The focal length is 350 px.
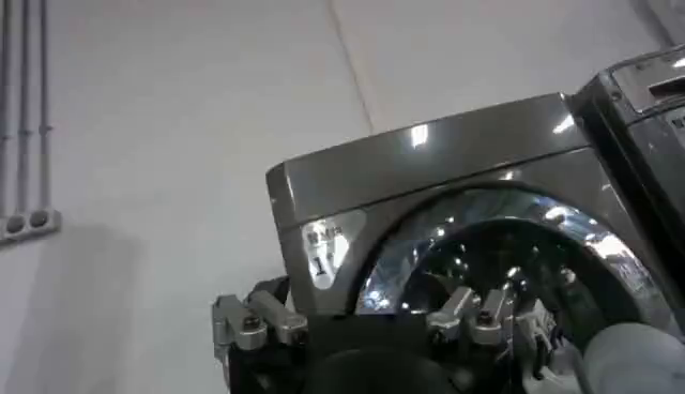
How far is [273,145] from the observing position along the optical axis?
1.474 meters

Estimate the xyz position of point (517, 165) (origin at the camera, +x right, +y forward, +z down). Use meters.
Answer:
(0.340, 0.688, -0.071)

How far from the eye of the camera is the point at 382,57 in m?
1.653

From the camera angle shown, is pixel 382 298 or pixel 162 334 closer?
pixel 382 298

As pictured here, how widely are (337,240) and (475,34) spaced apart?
1.551m

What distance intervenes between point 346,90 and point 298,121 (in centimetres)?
26.6

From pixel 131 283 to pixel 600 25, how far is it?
2.436 meters

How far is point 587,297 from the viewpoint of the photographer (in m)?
0.626

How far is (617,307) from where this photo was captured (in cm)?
60.5

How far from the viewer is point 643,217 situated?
70.5 cm

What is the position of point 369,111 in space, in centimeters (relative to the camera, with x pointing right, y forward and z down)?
(11.5, 154.5, -39.2)

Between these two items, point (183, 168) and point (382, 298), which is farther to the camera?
point (183, 168)

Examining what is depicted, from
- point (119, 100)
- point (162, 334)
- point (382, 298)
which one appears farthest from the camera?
point (119, 100)

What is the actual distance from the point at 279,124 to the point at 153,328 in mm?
907

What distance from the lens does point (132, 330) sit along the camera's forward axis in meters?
1.210

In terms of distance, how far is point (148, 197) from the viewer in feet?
4.519

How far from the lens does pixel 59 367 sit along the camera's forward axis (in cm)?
116.5

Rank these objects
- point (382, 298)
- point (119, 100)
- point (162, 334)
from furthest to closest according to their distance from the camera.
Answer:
point (119, 100), point (162, 334), point (382, 298)

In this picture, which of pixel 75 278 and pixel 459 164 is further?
pixel 75 278

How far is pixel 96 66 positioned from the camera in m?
1.587

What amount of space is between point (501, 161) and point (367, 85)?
1.031 meters

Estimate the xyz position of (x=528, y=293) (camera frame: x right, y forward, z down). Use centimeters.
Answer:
(33.2, 63.2, 16.6)

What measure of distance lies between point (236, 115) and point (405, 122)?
28.77 inches
